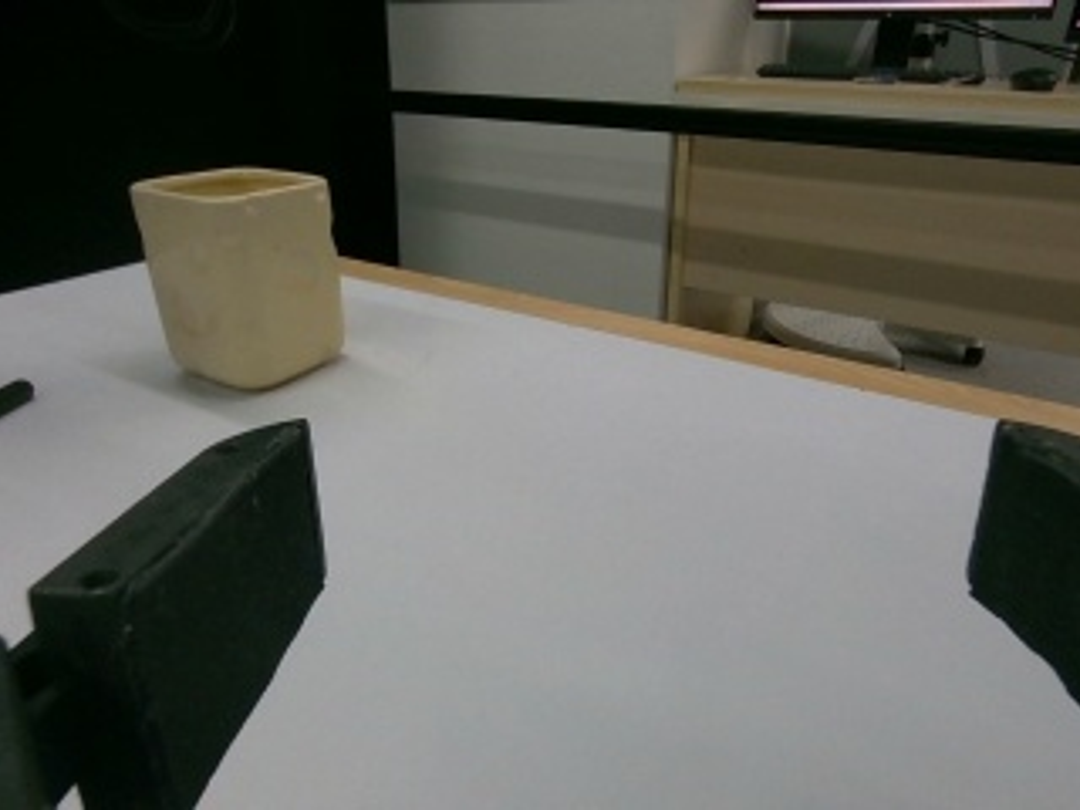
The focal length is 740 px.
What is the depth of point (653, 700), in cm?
22.3
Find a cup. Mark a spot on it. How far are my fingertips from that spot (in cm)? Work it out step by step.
Where the fingertips would meet: at (636, 447), depth ≈ 11.2 cm
Cup: at (234, 224), depth ≈ 36.7 cm
Ahead = object depth − fingertip depth = 36.7 − 11.2 = 25.5 cm
Right of the fingertips ≈ -18.2 cm
Down from the fingertips ≈ -9.7 cm
Total distance = √(ahead² + right² + down²) = √(25.5² + (-18.2)² + (-9.7)²) = 32.8 cm
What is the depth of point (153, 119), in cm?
111.9
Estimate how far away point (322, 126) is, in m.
1.41
